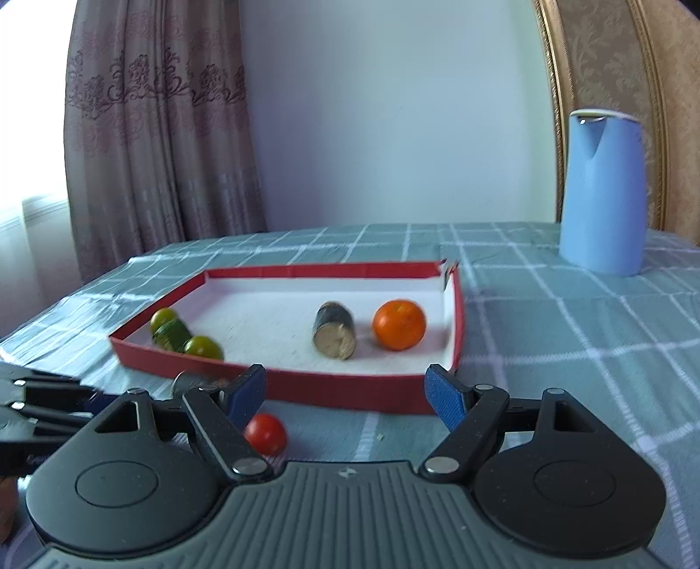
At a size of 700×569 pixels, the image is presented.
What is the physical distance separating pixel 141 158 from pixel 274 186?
2.098 feet

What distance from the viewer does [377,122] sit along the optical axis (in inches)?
42.49

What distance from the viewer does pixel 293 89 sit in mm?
1156

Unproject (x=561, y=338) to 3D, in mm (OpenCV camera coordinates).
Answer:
(188, 41, 241)

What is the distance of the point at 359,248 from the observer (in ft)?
1.779

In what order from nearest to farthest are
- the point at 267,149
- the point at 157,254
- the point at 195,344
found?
the point at 195,344 → the point at 157,254 → the point at 267,149

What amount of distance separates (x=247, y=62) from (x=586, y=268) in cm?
151.8

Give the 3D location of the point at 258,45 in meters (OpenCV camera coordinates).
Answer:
(-0.398, -1.105, 1.117)

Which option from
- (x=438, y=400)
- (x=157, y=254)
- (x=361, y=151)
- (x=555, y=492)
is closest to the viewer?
(x=555, y=492)

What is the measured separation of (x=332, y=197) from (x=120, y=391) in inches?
45.68

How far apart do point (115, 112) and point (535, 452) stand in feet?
4.058

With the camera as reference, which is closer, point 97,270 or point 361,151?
point 97,270

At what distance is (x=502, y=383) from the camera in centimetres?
20.8

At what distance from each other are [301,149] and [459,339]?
4.095 feet

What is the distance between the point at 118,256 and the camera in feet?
3.019

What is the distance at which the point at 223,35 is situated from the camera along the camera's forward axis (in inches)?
41.21

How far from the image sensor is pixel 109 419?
0.065 meters

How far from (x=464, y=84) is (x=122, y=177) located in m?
1.178

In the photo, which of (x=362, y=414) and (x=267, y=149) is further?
(x=267, y=149)

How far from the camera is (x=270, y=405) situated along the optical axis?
0.708 feet

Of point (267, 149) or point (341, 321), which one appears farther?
point (267, 149)

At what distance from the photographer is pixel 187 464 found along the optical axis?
5.3 centimetres

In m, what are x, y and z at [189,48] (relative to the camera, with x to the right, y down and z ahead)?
(-0.622, -0.961, 0.908)
